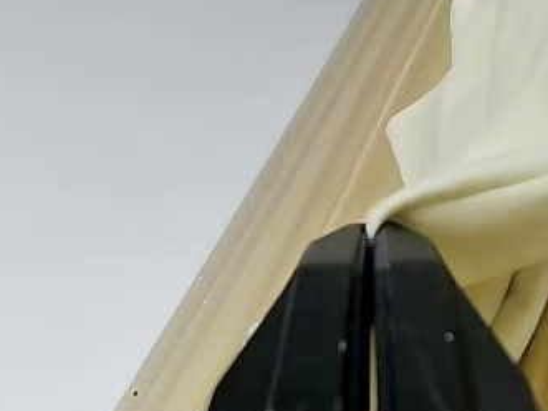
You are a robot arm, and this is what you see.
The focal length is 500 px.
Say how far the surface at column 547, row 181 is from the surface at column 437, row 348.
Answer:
Roughly 0.061 metres
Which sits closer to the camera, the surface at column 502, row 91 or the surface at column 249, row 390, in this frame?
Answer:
The surface at column 249, row 390
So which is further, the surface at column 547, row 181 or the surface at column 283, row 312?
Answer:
The surface at column 547, row 181
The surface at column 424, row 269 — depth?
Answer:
Roughly 0.071 metres
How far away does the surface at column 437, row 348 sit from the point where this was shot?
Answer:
Roughly 0.060 metres
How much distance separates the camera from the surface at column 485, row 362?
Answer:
Roughly 0.060 metres
